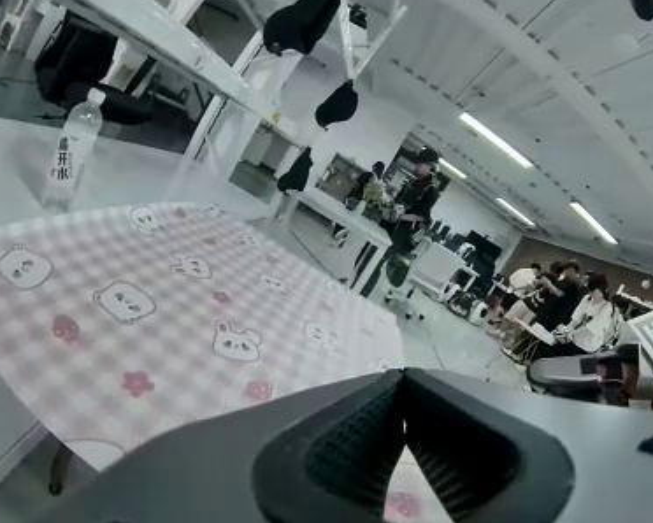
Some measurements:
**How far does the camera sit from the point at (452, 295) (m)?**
approx. 3.813m

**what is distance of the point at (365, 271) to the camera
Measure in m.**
approx. 1.674m

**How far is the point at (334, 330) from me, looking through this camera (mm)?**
approx. 601mm

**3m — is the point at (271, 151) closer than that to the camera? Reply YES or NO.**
NO

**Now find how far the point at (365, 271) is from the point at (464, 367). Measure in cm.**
approx. 147.1cm

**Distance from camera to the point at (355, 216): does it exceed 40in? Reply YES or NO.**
YES

